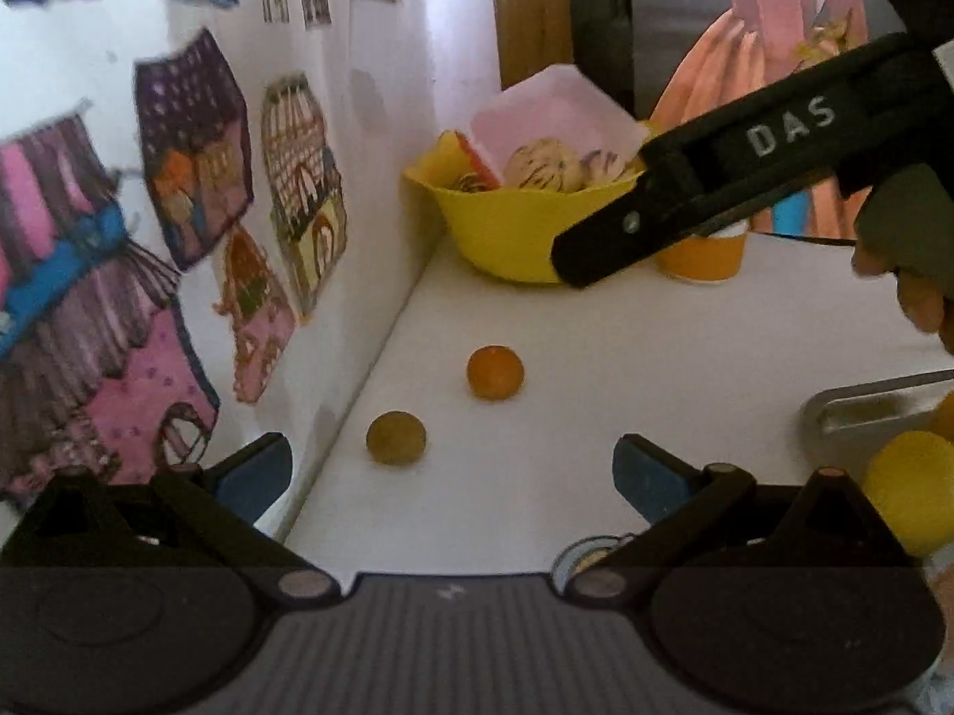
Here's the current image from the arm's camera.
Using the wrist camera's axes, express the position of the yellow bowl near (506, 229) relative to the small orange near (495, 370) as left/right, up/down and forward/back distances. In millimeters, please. 14 millimeters to the right / 90 millimeters up / 66 millimeters forward
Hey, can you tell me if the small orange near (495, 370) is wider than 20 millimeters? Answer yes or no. yes
